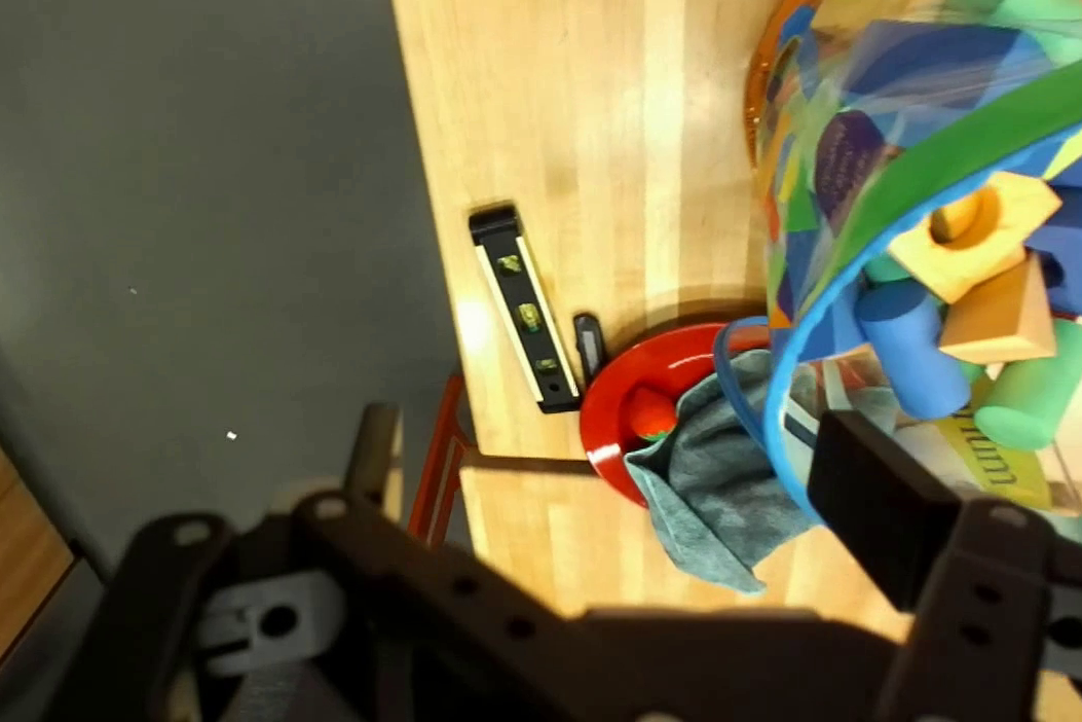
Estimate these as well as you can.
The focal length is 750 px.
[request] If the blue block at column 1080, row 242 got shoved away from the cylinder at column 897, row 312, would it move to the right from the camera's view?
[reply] yes
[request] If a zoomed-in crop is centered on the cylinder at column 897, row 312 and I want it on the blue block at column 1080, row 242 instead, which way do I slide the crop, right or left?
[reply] right
